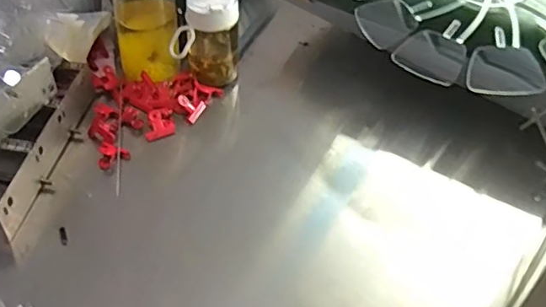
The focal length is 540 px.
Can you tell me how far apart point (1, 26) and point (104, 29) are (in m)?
0.279

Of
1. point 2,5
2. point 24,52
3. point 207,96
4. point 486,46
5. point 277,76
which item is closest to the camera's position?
point 2,5

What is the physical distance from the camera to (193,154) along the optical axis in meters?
0.861

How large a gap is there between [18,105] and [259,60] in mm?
479

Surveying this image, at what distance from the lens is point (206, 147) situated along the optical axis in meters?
0.866

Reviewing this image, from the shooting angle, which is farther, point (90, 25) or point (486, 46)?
point (90, 25)

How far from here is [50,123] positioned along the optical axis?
619 millimetres

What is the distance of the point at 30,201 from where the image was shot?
1.967 ft

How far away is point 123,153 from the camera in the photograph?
66.3 cm

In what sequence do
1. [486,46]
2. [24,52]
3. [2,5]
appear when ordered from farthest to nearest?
1. [486,46]
2. [24,52]
3. [2,5]

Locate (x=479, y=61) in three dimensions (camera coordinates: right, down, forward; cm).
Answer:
(22.4, -10.5, 63.6)

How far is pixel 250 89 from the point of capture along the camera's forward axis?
36.41 inches

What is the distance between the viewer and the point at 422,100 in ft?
2.907

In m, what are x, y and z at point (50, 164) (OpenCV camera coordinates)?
(-0.272, 0.014, 0.636)

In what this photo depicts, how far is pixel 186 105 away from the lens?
71.6cm

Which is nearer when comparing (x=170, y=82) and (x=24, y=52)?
(x=24, y=52)

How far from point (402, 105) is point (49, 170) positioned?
55.0cm

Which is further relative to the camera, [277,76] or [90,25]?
[277,76]

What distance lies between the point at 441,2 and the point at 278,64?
0.307 meters

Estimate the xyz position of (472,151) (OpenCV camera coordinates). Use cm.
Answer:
(28.7, -0.8, 86.0)

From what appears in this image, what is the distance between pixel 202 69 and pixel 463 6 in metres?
0.342

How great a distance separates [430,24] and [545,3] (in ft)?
0.407

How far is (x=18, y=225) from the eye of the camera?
0.583m
